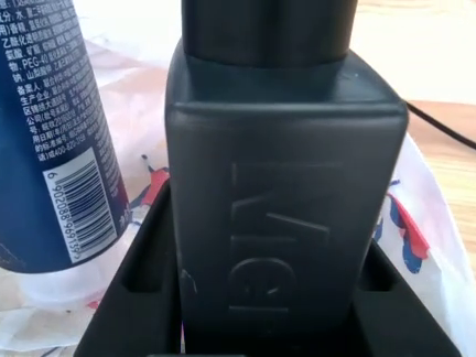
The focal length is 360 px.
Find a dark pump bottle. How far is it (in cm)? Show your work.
Pixel: (285, 116)
Opposite edges: (171, 170), (392, 170)
Apparent size = 392 - 171 = 221 px
True size ~ 3.5 cm
Distance = focal length * true size / apparent size = 360 * 3.5 / 221 = 5.7 cm
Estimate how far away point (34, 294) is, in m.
0.140
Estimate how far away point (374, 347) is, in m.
0.069
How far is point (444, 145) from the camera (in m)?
0.282
